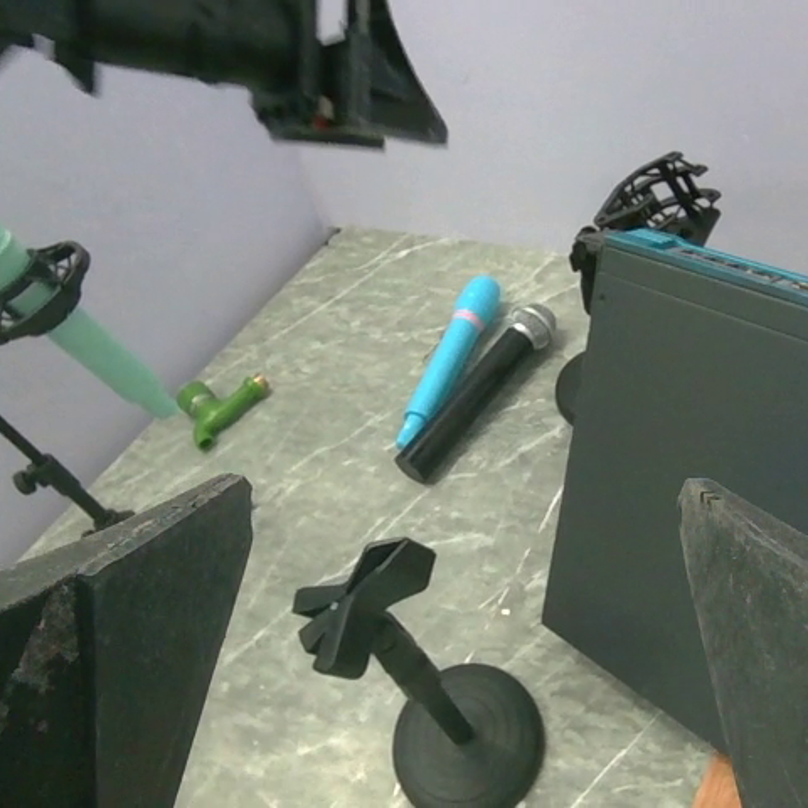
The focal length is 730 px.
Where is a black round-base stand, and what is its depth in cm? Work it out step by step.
Position in the image: (473, 775)
Edges: (394, 735), (544, 735)
Apparent size = 544 − 394 = 150 px
True size ≈ 10.9 cm
Depth = focal length × true size ÷ apparent size = 730 × 10.9 ÷ 150 = 53.0 cm
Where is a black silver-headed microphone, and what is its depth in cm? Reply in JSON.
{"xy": [522, 340], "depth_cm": 75.1}
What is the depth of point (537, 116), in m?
0.787
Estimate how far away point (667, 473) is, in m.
0.422
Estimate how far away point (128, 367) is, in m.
0.601
